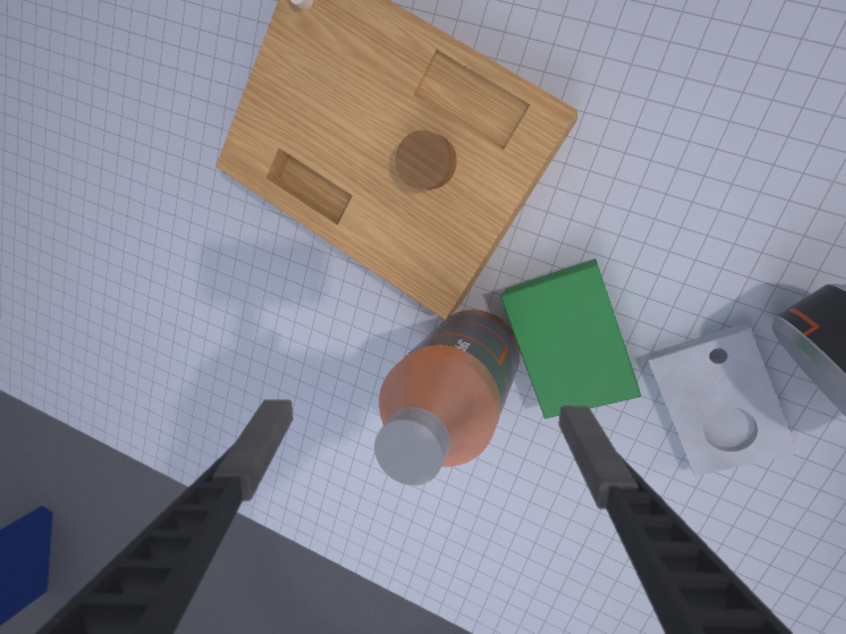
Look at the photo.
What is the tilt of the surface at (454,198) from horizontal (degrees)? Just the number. 0
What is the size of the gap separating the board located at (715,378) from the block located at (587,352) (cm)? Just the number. 1
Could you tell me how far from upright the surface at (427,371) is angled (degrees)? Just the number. 32
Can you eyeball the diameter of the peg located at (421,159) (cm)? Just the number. 3
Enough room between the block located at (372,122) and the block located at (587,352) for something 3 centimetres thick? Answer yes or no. no
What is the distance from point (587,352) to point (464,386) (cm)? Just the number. 10
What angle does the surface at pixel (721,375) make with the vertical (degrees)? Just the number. 90
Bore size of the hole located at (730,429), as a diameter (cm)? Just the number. 3
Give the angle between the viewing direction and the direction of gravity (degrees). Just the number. 22
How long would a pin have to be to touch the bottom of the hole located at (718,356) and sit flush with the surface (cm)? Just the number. 1
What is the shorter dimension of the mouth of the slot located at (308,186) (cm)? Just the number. 2
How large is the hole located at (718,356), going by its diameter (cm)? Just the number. 1
